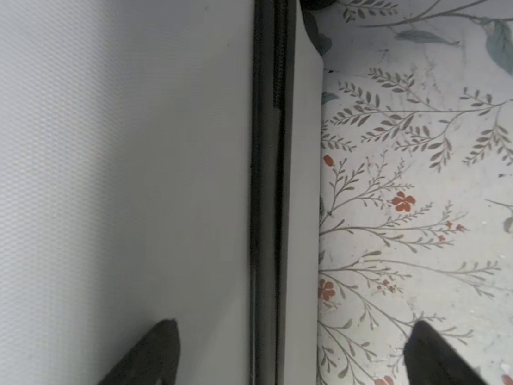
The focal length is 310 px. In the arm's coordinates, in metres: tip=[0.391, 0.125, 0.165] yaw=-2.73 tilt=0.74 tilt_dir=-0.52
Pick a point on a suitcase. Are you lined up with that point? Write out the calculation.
Suitcase: pixel (94, 60)
Going straight down, the gripper lands at: (388, 255)
Offset right in the picture ≈ -0.033 m
Offset up in the picture ≈ 0.072 m
Picture right, in the arm's axes = (cos(yaw), sin(yaw)) = (cos(-2.73), sin(-2.73)) = (-0.916, -0.400)
Picture up, in the arm's axes = (-sin(yaw), cos(yaw)) = (0.400, -0.916)
Move = offset right · picture right + offset up · picture up = -0.033 · (-0.916, -0.400) + 0.072 · (0.400, -0.916) = (0.059, -0.053) m
New position = tip + move = (0.391, 0.125) + (0.059, -0.053) = (0.450, 0.072) m
Length of the move = √(0.059² + (-0.053)²) = 0.079 m
Lined up (within 0.02 m)? 0.079 ≥ 0.02, so no
